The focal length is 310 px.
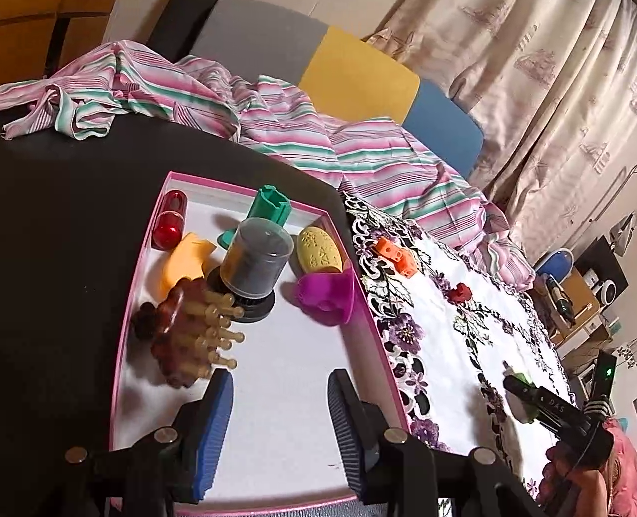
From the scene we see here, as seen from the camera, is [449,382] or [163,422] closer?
[163,422]

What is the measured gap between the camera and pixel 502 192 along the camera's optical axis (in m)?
1.331

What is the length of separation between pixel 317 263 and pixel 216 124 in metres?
0.408

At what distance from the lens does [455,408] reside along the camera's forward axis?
0.908 feet

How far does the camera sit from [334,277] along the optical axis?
261 millimetres

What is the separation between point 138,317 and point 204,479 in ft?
0.467

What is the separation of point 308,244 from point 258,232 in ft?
0.326

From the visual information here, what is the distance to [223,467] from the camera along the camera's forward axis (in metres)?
0.138

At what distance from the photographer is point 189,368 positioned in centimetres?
14.3

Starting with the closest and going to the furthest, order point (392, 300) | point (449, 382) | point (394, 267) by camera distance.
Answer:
point (449, 382) → point (392, 300) → point (394, 267)

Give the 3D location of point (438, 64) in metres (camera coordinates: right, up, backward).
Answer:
(0.510, 0.798, -1.003)

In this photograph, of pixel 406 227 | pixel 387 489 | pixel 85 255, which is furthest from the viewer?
pixel 406 227

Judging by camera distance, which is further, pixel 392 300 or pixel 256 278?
pixel 392 300

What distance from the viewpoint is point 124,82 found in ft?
1.354

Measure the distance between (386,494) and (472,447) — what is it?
0.902ft

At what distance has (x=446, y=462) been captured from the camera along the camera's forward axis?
0.212 feet

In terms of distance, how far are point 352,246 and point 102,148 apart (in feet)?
1.199

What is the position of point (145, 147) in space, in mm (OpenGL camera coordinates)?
(-229, 161, -355)

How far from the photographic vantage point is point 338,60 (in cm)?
87.2

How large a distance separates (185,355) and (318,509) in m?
0.129

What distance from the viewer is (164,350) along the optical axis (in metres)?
0.137

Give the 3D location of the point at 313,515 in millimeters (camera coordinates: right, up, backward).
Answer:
(3, -157, -141)

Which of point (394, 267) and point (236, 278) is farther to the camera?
point (394, 267)
